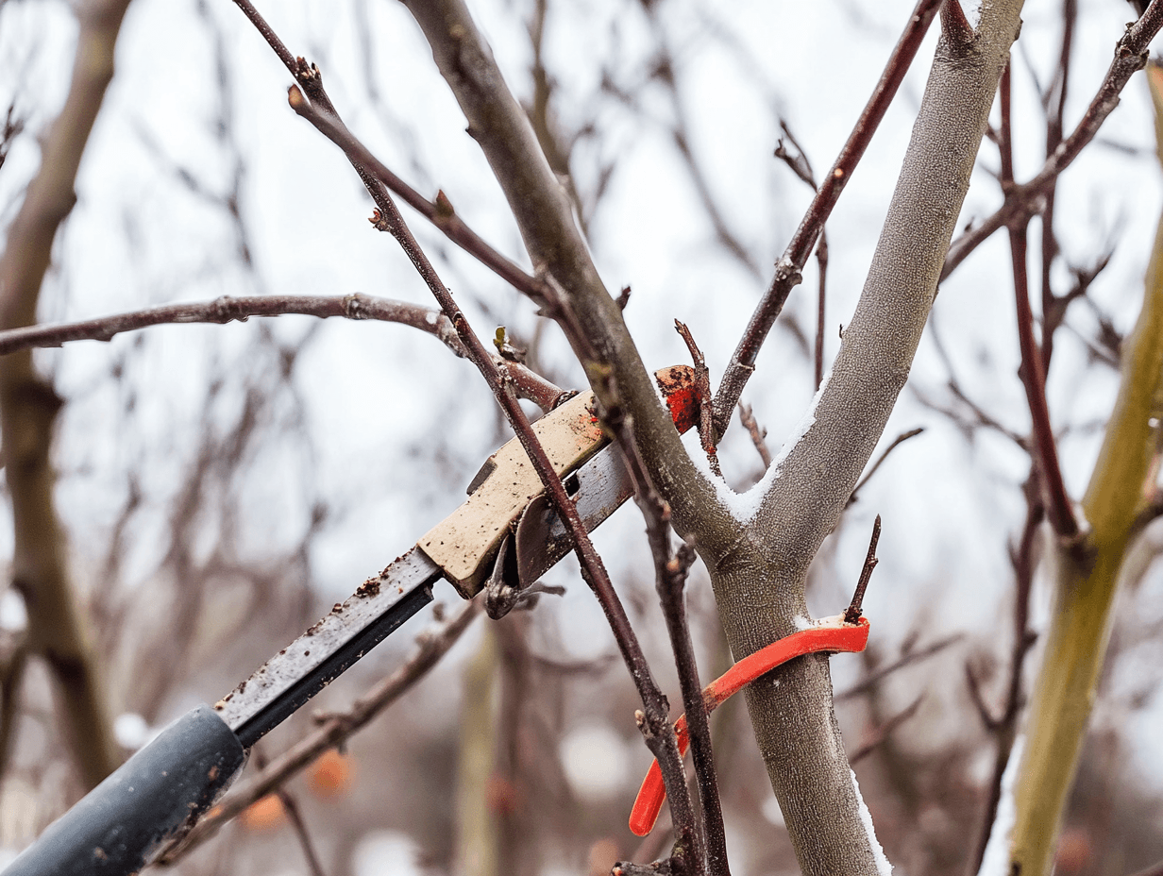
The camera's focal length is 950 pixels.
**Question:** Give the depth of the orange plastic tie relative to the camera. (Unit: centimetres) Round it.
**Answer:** 35

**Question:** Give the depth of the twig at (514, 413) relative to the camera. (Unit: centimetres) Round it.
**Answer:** 31

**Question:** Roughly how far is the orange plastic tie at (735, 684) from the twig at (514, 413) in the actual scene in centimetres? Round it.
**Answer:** 13

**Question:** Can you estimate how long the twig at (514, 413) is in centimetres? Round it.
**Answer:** 31

